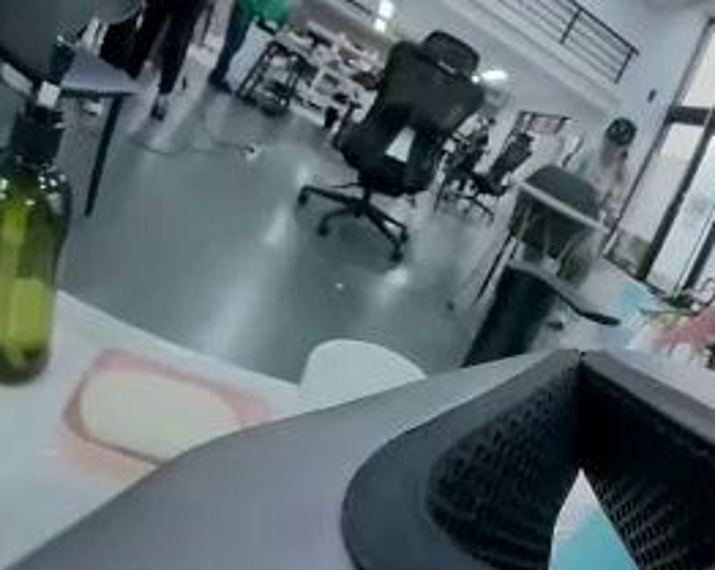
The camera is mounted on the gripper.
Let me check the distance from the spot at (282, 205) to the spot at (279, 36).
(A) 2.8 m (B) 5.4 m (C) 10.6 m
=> A
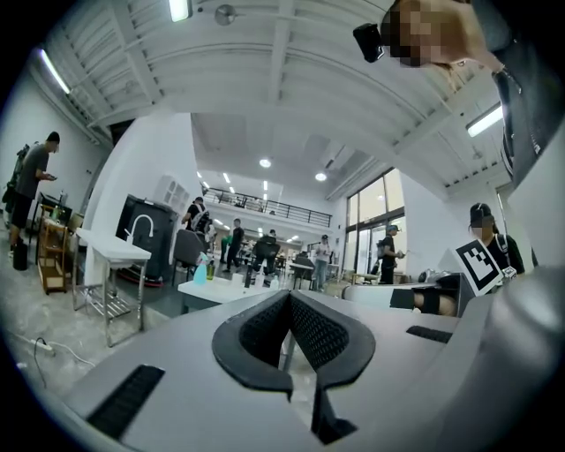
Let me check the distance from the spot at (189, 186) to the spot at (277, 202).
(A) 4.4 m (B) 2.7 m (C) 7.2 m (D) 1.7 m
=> A
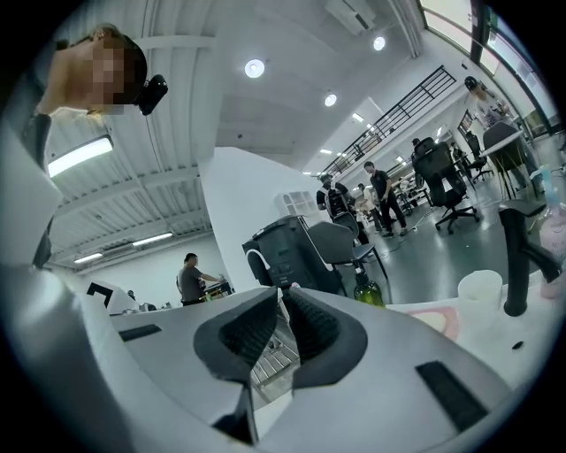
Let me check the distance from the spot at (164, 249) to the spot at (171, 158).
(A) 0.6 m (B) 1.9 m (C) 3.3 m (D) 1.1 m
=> C
